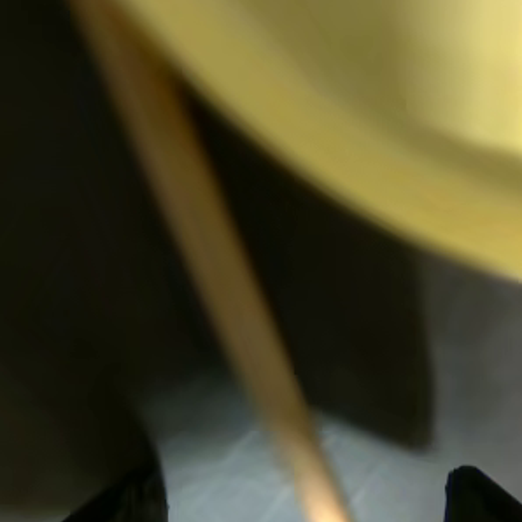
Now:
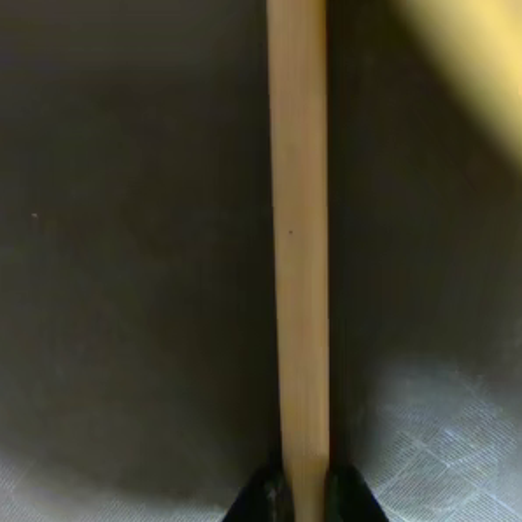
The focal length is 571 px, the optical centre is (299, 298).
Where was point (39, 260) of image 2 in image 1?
out of view
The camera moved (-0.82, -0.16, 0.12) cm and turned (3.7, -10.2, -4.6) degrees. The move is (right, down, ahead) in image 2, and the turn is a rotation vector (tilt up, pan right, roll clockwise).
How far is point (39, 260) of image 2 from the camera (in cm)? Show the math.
In image 1: out of view, so can't triangulate
Depth by eye ≈ 8.7 cm
